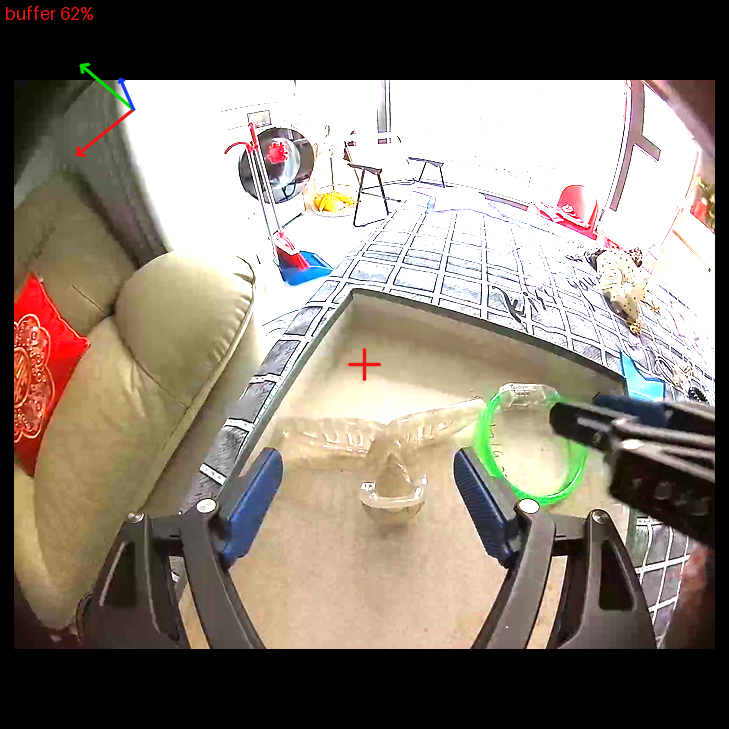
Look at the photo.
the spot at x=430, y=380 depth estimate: 6 inches
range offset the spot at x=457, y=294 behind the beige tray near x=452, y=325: 2 inches
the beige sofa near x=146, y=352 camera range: 12 inches
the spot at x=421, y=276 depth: 9 inches
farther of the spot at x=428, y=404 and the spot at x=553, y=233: The spot at x=553, y=233
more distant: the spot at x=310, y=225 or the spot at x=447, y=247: The spot at x=310, y=225
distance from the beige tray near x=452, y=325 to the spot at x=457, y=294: 3 inches
